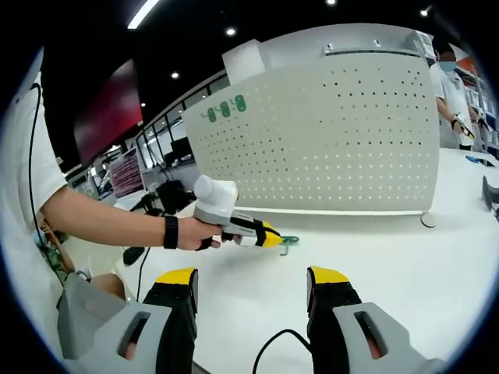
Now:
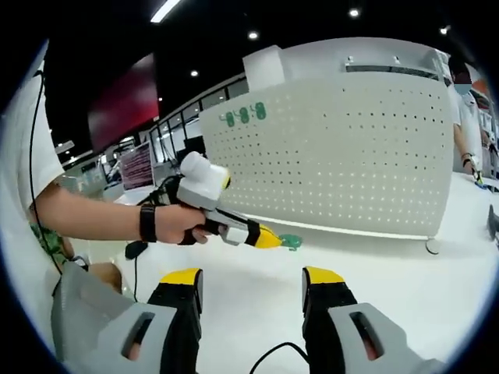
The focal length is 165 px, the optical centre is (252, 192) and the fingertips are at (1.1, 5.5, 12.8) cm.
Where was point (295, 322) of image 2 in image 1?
[295, 309]
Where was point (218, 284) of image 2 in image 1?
[216, 280]
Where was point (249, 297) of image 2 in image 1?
[247, 289]
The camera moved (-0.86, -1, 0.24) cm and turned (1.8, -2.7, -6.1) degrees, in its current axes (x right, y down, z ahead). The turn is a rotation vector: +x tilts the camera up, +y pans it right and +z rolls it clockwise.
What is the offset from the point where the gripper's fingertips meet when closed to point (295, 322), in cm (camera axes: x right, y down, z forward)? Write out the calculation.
Same point in image 1: (295, 309)
Lens distortion: too large to triangulate
Estimated depth ≈ 19.1 cm
Right of the camera ≈ 6.6 cm
Down from the camera ≈ 20.1 cm
From the fingertips = (right, down, depth) - fingertips = (6.6, 20.1, 19.1) - (1.1, 5.5, 12.8) = (5.5, 14.6, 6.3) cm
Would the fingertips close on that exact spot? no
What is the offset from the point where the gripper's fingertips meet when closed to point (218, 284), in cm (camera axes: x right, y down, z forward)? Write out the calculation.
Same point in image 1: (216, 280)
Lens distortion: too large to triangulate
Estimated depth ≈ 29.6 cm
Right of the camera ≈ -6.9 cm
Down from the camera ≈ 18.9 cm
From the fingertips = (right, down, depth) - fingertips = (-6.9, 18.9, 29.6) - (1.1, 5.5, 12.8) = (-8.0, 13.4, 16.8) cm
Would the fingertips close on that exact spot? no
